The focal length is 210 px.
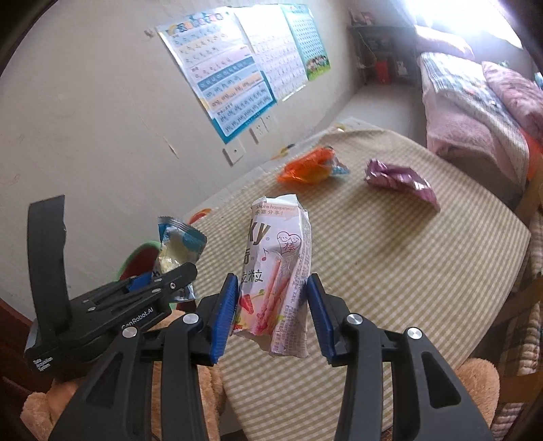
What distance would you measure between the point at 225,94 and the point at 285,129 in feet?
1.423

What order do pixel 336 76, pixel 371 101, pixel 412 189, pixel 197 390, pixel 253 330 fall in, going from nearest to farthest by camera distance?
pixel 197 390 < pixel 253 330 < pixel 412 189 < pixel 336 76 < pixel 371 101

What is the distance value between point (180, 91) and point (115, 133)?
0.266 metres

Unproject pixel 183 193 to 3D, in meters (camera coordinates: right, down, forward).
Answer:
(-0.326, -0.130, 0.711)

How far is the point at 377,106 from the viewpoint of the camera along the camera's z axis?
1.395 metres

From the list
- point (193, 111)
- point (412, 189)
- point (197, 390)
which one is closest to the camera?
point (197, 390)

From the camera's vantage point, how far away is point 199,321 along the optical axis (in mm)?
75

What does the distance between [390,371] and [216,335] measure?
0.198 metres

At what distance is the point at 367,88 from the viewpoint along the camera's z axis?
1.690 metres

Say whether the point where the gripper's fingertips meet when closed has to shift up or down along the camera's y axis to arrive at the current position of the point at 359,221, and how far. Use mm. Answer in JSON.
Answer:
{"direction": "up", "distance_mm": 48}

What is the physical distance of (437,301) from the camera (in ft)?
0.616

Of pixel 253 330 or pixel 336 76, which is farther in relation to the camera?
pixel 336 76

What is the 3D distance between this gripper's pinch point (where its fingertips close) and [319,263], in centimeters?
16.9

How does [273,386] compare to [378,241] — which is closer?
[273,386]

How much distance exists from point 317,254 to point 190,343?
249mm

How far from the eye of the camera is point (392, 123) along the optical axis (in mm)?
1198

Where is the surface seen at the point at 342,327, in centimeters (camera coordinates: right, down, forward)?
(2.8, 3.9, 7.3)

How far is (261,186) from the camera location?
1.424 ft

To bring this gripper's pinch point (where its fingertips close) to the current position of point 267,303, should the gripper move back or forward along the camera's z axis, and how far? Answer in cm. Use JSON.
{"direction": "back", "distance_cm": 2.4}

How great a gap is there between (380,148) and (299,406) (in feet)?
1.562

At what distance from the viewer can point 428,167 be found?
30.9cm

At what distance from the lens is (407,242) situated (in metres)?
0.250

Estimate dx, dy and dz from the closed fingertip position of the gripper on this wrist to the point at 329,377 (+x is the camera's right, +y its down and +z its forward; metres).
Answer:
(0.065, 0.135, 0.060)

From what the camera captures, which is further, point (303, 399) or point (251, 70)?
point (251, 70)

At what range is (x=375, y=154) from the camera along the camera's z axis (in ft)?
1.234

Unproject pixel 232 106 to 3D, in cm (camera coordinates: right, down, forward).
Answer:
(-16.3, -50.7, 74.8)

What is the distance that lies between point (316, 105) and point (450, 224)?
1.275 m
